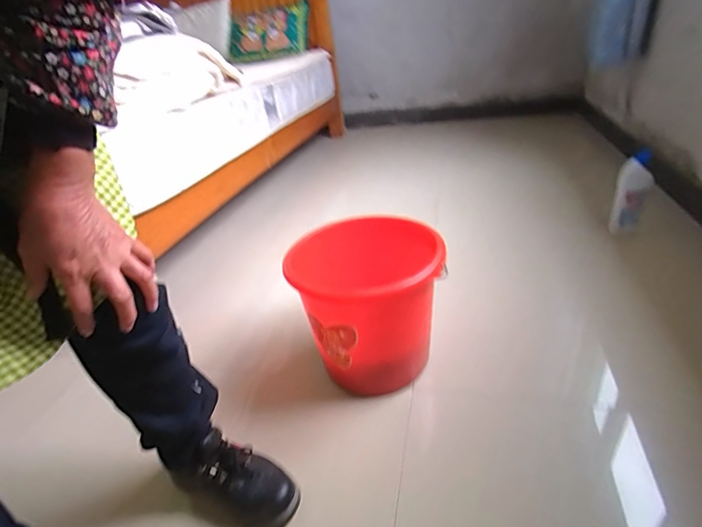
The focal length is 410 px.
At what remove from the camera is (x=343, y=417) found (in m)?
0.857

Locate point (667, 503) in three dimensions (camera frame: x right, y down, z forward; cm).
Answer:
(86.3, 65.4, 110.8)

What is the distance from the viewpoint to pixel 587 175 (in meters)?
1.787

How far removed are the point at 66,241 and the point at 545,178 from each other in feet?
6.497

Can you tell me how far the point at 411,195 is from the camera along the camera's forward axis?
7.131 ft

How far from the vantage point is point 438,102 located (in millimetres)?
2523

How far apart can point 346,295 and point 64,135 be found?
0.416 metres

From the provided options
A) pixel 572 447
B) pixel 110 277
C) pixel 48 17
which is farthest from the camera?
pixel 572 447

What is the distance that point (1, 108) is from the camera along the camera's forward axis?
0.361 meters

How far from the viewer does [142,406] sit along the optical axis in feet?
1.801

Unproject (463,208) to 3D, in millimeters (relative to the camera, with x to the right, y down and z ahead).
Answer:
(559, -272, 2017)

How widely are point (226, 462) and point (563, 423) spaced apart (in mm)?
609

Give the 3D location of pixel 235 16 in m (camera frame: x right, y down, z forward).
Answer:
(-0.643, -1.375, 2.266)

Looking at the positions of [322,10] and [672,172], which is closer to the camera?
[672,172]

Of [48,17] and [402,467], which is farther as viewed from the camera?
[402,467]

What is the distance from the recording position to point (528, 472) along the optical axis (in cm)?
76.0

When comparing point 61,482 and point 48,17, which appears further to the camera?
point 61,482

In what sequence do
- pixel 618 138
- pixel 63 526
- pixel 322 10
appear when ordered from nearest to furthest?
1. pixel 63 526
2. pixel 618 138
3. pixel 322 10

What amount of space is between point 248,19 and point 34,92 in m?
2.299

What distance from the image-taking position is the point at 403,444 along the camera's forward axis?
810mm

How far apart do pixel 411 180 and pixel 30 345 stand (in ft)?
6.646

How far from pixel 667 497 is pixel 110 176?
150.3cm

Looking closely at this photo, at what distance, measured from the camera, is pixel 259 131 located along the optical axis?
1.615 meters
